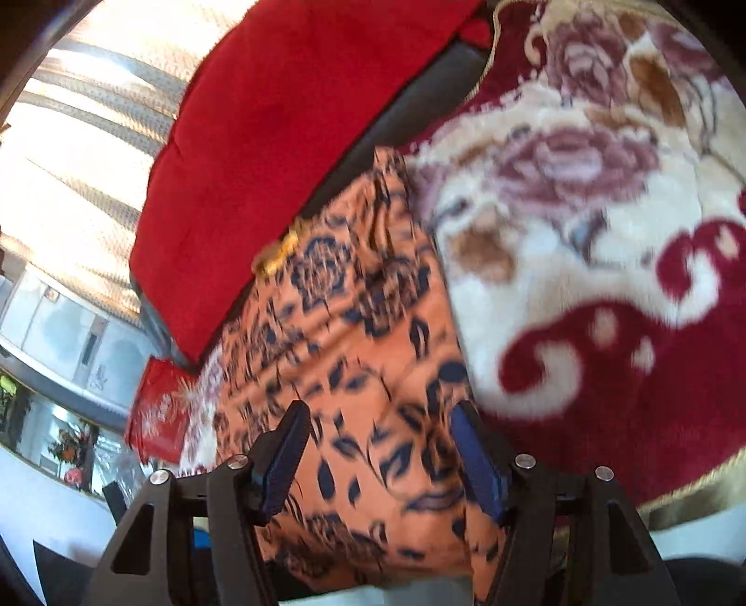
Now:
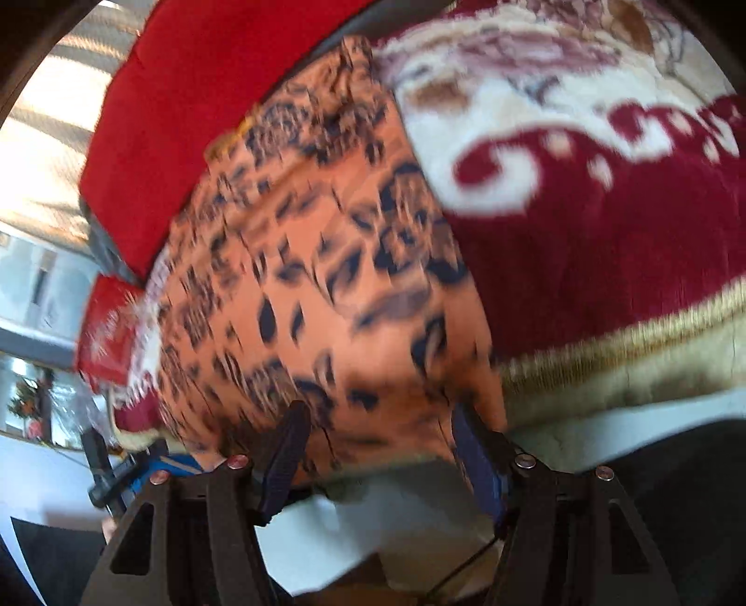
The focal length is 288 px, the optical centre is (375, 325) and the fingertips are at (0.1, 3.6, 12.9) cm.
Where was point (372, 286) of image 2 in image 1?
[419, 480]
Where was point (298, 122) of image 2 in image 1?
[341, 263]
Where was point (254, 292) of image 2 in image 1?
[313, 452]
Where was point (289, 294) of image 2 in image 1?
[345, 465]
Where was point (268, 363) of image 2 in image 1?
[327, 514]
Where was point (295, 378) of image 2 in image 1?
[352, 531]
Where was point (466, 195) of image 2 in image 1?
[509, 397]
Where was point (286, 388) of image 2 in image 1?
[343, 534]
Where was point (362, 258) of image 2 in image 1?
[411, 453]
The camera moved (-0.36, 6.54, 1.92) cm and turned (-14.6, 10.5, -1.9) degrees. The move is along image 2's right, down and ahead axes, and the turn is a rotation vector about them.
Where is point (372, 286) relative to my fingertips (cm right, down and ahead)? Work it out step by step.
Same point in image 1: (419, 480)
Lens distortion: too large to triangulate
Depth by eye ≈ 13.7 cm
Right of the camera = (x − centre x) × depth ÷ focal length = (372 − 375) × 13.7 ÷ 288 = -0.1 cm
Down from the camera = (y − centre y) × depth ÷ focal length = (286 − 325) × 13.7 ÷ 288 = -1.9 cm
Offset = (right, down, depth) − fingertips = (-0.1, -1.9, 13.7) − (0.1, 3.6, 12.9) = (-0.2, -5.5, 0.8) cm
Between the fingers? no
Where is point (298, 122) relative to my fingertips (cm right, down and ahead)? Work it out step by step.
Same point in image 1: (341, 263)
Lens distortion: too large to triangulate
Depth by eye ≈ 20.4 cm
Right of the camera ≈ -6.9 cm
Down from the camera ≈ -18.2 cm
Offset = (right, down, depth) − fingertips = (-6.9, -18.2, 20.4) − (0.1, 3.6, 12.9) = (-7.0, -21.8, 7.5) cm
Between the fingers? no
